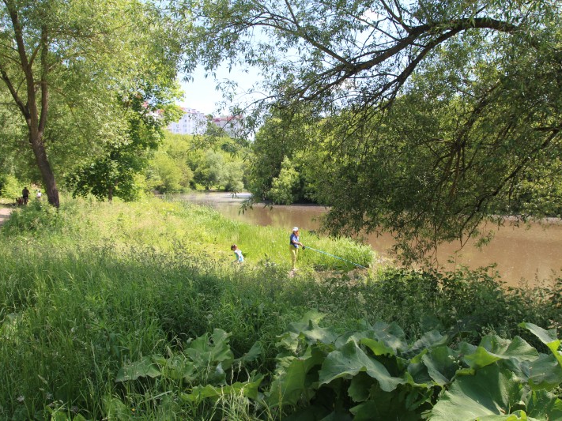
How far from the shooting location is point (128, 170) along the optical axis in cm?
2099

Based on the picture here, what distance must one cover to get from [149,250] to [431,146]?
4.94 metres

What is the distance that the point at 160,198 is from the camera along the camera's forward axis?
2937cm

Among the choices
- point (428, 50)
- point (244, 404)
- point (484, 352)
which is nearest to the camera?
point (484, 352)

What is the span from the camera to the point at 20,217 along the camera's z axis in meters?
11.9

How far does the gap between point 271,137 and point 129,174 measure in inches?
629

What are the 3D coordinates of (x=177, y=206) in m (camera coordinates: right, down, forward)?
(-6.13, -0.23, 24.96)

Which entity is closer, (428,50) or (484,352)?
(484,352)

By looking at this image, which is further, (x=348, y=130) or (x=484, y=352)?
(x=348, y=130)

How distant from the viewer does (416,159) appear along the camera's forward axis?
689 cm

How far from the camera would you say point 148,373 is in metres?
2.64

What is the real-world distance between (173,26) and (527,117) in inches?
224

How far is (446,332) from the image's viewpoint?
11.1 ft

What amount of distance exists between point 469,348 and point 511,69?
431 cm

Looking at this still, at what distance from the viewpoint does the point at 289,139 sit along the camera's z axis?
23.2ft

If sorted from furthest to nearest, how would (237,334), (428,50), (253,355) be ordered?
(428,50), (237,334), (253,355)

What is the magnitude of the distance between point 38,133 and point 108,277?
10.2m

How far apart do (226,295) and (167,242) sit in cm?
810

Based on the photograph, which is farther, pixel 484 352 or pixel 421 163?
pixel 421 163

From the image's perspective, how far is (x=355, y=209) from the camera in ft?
23.3

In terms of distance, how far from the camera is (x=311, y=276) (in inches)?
365

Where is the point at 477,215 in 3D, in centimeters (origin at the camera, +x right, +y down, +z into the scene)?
(335, 8, 699)

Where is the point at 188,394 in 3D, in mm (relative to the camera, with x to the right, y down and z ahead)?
(-538, 1075, 2452)
